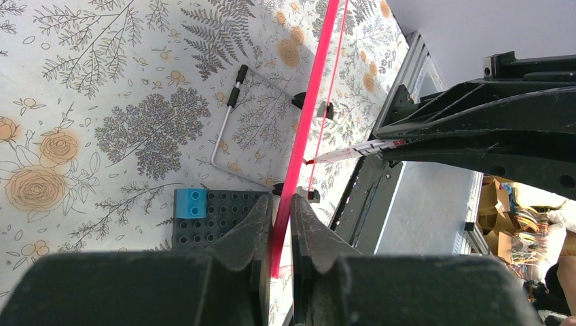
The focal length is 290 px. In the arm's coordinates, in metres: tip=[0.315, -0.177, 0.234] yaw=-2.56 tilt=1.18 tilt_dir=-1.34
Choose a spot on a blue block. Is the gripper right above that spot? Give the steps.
Blue block: at (191, 196)
Going straight down, the gripper lands at: (157, 209)
Error right in the image ≈ 0.026 m
Error up in the image ≈ 0.014 m
Image right, in the arm's axes = (cos(yaw), sin(yaw)) = (cos(-2.56), sin(-2.56)) = (-0.836, -0.549)
Image up, in the arm's axes = (-sin(yaw), cos(yaw)) = (0.549, -0.836)
Move = error right · image right + error up · image up = 0.026 · (-0.836, -0.549) + 0.014 · (0.549, -0.836) = (-0.014, -0.026) m
Target = tip + move = (0.315, -0.177) + (-0.014, -0.026) = (0.301, -0.203) m
Length of the move = √((-0.014)² + (-0.026)²) = 0.030 m
Lined up (within 0.02 m)? 0.030 ≥ 0.02, so no
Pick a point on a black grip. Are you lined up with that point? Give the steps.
Black grip: at (242, 71)
Going straight down, the gripper lands at: (157, 209)
Error right in the image ≈ 0.094 m
Error up in the image ≈ 0.188 m
Image right, in the arm's axes = (cos(yaw), sin(yaw)) = (cos(-2.56), sin(-2.56)) = (-0.836, -0.549)
Image up, in the arm's axes = (-sin(yaw), cos(yaw)) = (0.549, -0.836)
Move = error right · image right + error up · image up = 0.094 · (-0.836, -0.549) + 0.188 · (0.549, -0.836) = (0.025, -0.209) m
Target = tip + move = (0.315, -0.177) + (0.025, -0.209) = (0.340, -0.386) m
Length of the move = √(0.025² + (-0.209)²) = 0.210 m
Lined up (within 0.02 m)? 0.210 ≥ 0.02, so no
